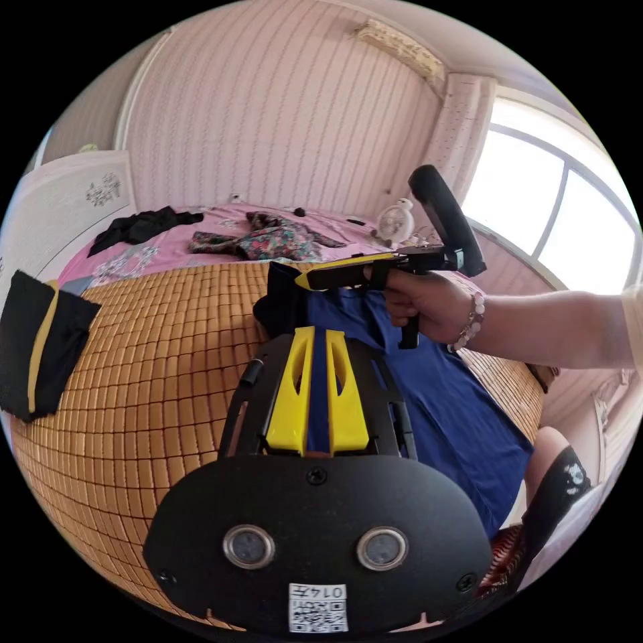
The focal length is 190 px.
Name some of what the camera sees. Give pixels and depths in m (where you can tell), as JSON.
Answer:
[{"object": "bamboo mat", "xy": [154, 375]}, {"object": "blue t-shirt", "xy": [455, 415], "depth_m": 0.286}]

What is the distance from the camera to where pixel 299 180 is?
128.2 cm

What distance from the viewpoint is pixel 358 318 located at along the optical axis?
0.428 m

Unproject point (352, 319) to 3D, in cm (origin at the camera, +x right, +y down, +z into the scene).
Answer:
(6.4, -2.0, 42.6)

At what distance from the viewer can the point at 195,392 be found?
0.726 ft

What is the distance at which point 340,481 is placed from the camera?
4.4cm

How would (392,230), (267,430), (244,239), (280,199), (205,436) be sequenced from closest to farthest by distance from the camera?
(267,430) < (205,436) < (244,239) < (392,230) < (280,199)

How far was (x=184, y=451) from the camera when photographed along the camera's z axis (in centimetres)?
16.2

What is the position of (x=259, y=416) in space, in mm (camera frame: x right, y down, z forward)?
(-25, 35, 67)

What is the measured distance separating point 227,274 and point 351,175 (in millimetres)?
1655

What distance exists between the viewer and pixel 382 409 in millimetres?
72

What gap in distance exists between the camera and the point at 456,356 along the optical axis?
0.409 meters

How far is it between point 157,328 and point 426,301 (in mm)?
432

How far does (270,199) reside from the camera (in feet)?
4.294

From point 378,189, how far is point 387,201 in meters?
0.198

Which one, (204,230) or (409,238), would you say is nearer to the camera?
(204,230)

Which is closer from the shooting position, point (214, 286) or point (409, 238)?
point (214, 286)

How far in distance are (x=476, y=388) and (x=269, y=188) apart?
1.743m
